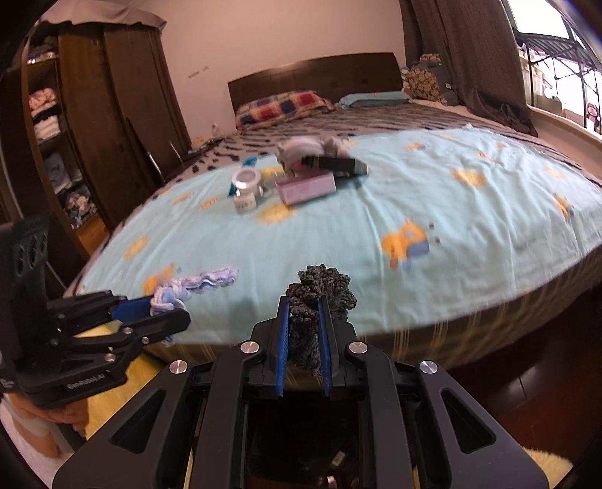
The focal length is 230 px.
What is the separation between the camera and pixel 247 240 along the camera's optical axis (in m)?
0.276

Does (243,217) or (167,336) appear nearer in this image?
(167,336)

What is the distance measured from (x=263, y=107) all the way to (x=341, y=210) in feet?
4.916

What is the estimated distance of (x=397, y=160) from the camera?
379 millimetres

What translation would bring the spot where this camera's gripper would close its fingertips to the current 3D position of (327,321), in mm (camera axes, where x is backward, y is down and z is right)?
(35, -5, 10)

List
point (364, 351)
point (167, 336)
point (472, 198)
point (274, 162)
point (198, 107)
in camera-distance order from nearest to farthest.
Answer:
1. point (364, 351)
2. point (167, 336)
3. point (472, 198)
4. point (274, 162)
5. point (198, 107)

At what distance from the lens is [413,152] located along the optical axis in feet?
1.320

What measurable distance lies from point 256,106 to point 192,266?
5.129 feet

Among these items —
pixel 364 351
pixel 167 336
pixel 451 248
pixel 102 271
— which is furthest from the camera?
pixel 102 271

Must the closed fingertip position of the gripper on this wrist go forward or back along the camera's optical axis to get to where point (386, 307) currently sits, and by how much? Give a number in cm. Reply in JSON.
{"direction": "forward", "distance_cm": 5.6}

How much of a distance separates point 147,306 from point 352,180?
315mm

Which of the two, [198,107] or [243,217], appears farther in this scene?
[198,107]

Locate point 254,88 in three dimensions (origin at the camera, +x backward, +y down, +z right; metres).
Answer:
(-1.609, -1.362, -0.392)

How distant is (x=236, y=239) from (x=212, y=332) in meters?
0.120

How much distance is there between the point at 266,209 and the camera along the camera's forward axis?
0.337m

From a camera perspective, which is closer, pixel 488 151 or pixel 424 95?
pixel 488 151

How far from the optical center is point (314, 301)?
0.118 meters

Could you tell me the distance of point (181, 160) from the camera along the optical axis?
1.671 m

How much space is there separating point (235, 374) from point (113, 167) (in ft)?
5.352

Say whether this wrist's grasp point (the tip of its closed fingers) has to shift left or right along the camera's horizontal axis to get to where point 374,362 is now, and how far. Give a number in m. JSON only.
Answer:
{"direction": "right", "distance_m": 0.024}

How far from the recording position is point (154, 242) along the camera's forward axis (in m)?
0.361

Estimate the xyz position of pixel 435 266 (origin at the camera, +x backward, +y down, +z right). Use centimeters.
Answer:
(-18.1, 1.6, 12.0)

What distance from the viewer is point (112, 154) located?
3.407 feet

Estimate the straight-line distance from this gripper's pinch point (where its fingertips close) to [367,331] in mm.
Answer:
88

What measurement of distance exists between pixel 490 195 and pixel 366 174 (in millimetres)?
197

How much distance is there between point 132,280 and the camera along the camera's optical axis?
10.94 inches

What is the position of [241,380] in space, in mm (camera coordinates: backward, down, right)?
(-61, 40, -18)
